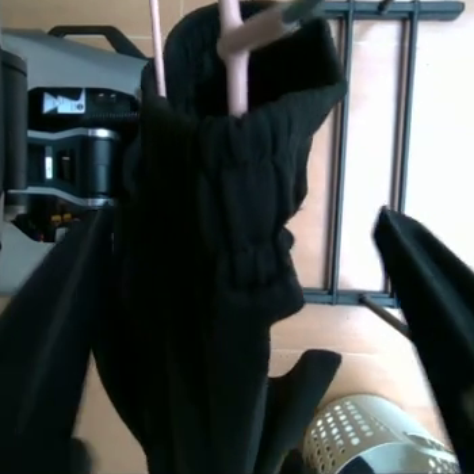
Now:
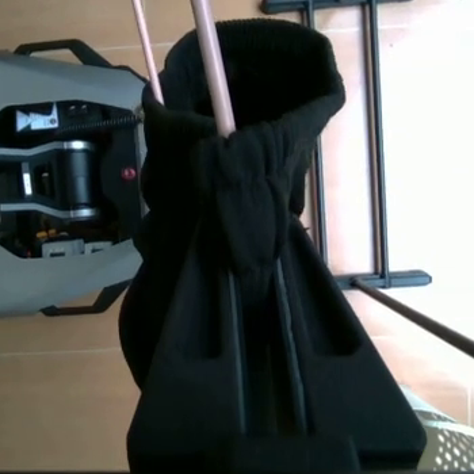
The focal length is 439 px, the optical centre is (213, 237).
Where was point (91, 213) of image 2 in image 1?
[108, 202]
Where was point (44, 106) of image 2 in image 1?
[72, 91]
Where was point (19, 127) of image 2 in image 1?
[46, 110]
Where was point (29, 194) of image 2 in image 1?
[49, 178]
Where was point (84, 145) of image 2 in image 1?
[109, 134]
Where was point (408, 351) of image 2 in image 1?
[408, 373]
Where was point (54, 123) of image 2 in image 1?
[81, 109]
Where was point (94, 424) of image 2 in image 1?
[88, 410]
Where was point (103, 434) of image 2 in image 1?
[96, 421]
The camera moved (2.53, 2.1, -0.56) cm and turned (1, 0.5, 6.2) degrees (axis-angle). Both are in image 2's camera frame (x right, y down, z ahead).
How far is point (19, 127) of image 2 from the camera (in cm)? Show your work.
Match in image 1: (46, 110)
Lens distortion: small
With the camera's turn undone = (46, 110) rotated by (-1, -0.5, -6.2) degrees = (30, 137)
Parallax in x = 30 − 19 = 11 px
Pixels from centre = 30 − 213 = -183 px
Depth = (focal length × move right − pixels from centre × move ahead) / parallax = (439 × 2.53 − (-183) × (-0.56)) / 11 = (1110.67 − 102.48) / 11 = 1008.19 / 11 = 91.7 cm
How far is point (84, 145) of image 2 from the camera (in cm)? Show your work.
Match in image 1: (109, 134)
Lens distortion: small
With the camera's turn undone = (109, 134) rotated by (-1, -0.5, -6.2) degrees = (95, 154)
Parallax in x = 95 − 84 = 11 px
Pixels from centre = 95 − 213 = -118 px
Depth = (focal length × move right − pixels from centre × move ahead) / parallax = (439 × 2.53 − (-118) × (-0.56)) / 11 = (1110.67 − 66.08) / 11 = 1044.59 / 11 = 95.0 cm
